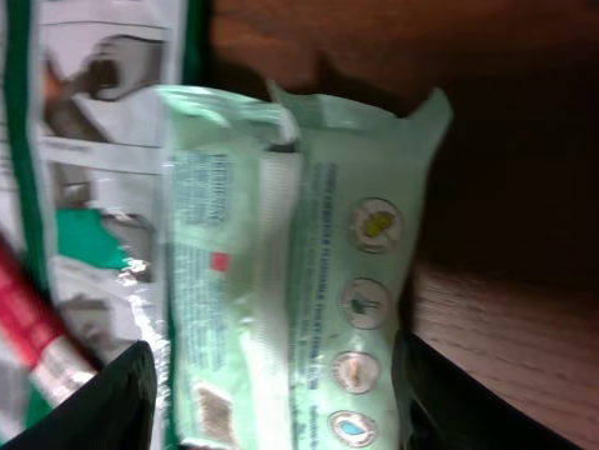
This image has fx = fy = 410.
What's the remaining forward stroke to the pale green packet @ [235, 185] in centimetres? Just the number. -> 3.2
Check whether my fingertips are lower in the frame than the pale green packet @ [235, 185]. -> yes
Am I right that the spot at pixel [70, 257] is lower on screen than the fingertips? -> no
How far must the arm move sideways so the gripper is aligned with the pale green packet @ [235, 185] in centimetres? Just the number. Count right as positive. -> -0.8
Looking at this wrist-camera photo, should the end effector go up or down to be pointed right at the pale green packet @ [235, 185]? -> up
